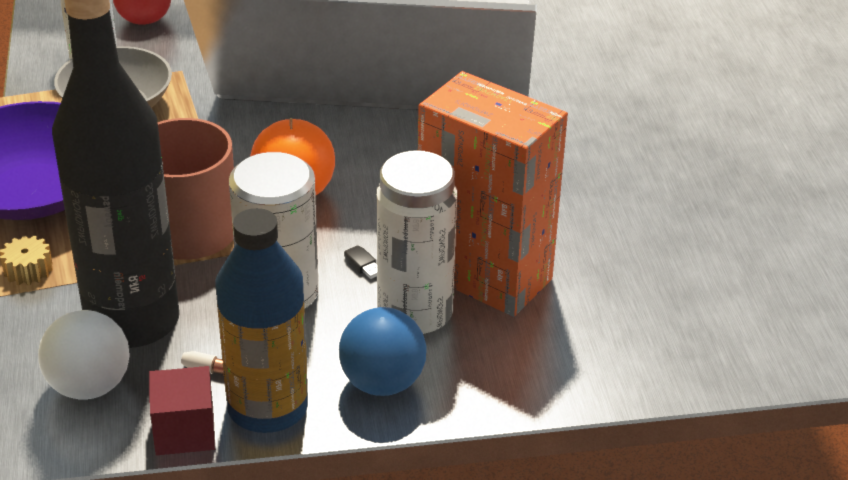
[INFO] depth to the block located at (182, 410) (m): 1.07
[INFO] depth to the gear located at (26, 260) (m): 1.23
[INFO] depth to the laptop located at (360, 48) (m): 1.34
[INFO] depth to the surface at (202, 232) (m): 1.25
